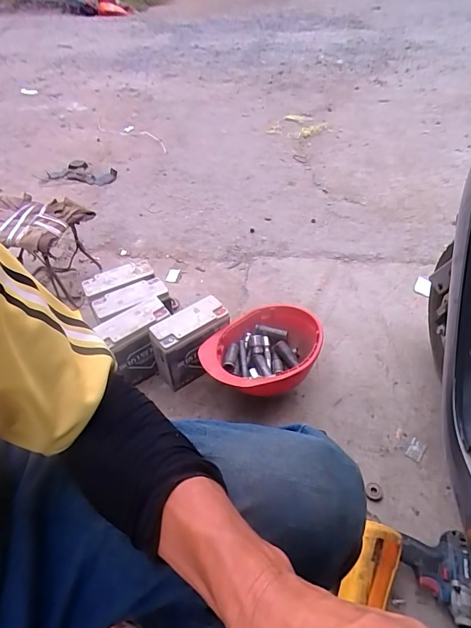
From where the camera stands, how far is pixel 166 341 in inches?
32.48

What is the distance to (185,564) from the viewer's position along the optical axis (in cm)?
26.4

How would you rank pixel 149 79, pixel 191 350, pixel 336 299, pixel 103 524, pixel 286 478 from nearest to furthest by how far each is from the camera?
pixel 286 478 → pixel 103 524 → pixel 191 350 → pixel 336 299 → pixel 149 79

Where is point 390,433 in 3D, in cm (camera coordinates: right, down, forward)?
(32.4, 24.9, 81.8)

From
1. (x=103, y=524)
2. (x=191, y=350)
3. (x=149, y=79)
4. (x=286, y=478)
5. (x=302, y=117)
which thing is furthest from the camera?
(x=149, y=79)

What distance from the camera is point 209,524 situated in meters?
0.260

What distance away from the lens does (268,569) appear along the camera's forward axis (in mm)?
234

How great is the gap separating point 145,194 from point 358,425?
3.730 ft

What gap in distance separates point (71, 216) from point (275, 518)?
3.042 ft

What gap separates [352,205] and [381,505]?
1047mm

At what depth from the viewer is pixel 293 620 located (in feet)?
0.670

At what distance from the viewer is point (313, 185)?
151.4 cm

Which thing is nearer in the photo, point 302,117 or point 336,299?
point 336,299

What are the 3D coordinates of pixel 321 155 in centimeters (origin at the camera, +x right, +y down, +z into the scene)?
(38.3, -70.7, 175.3)

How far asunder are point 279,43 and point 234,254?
1.748m

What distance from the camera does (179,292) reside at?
1139mm

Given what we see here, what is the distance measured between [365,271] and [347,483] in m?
0.945

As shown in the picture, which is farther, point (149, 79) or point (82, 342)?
point (149, 79)

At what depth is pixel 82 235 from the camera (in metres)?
1.314

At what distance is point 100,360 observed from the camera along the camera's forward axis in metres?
0.350

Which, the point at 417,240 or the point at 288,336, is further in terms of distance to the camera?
the point at 417,240

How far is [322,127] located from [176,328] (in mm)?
1603

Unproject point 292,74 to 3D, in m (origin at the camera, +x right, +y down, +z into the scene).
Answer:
(0.319, -1.337, 2.192)
